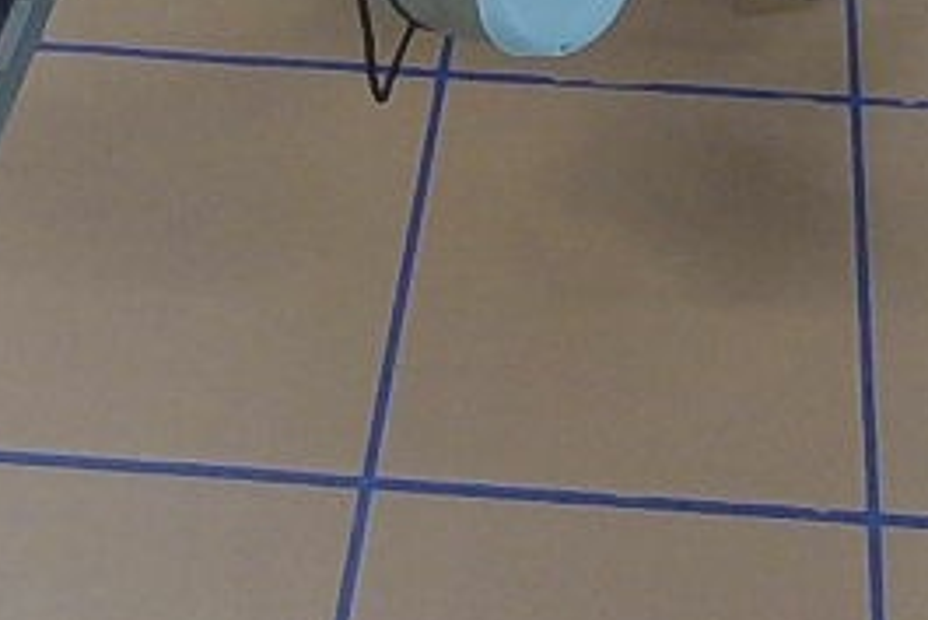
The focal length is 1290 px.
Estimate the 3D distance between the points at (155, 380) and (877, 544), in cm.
59.8
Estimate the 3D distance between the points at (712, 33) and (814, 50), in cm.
10.1
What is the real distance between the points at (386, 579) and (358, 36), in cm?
52.9
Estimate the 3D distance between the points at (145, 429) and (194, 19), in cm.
43.1
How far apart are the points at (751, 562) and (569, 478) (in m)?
0.155
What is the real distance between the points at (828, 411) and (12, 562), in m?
0.646
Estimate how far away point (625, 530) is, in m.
1.000
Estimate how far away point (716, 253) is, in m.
1.141
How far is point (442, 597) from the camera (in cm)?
97.3
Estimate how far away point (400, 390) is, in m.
1.064
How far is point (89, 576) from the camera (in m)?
0.980
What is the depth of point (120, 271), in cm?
113.2
